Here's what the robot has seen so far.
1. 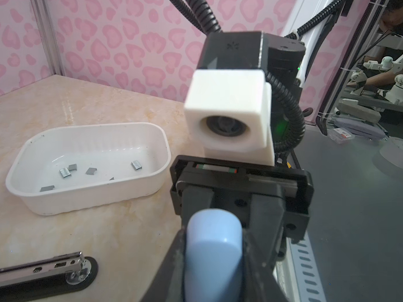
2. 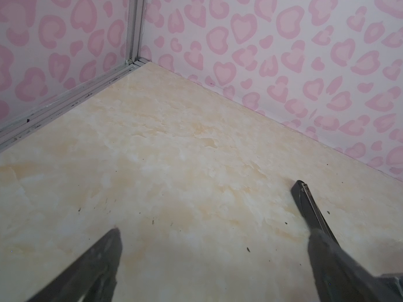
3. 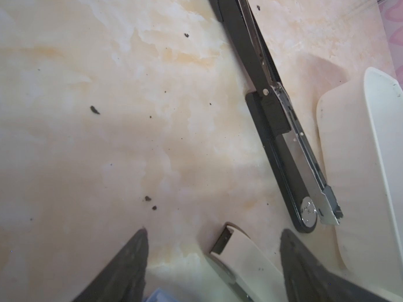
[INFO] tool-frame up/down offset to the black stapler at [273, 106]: Up: 22mm.
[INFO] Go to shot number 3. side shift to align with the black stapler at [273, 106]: Right: 60mm.
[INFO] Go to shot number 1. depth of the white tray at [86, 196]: 314mm.
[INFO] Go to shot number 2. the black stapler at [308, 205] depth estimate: 369mm.
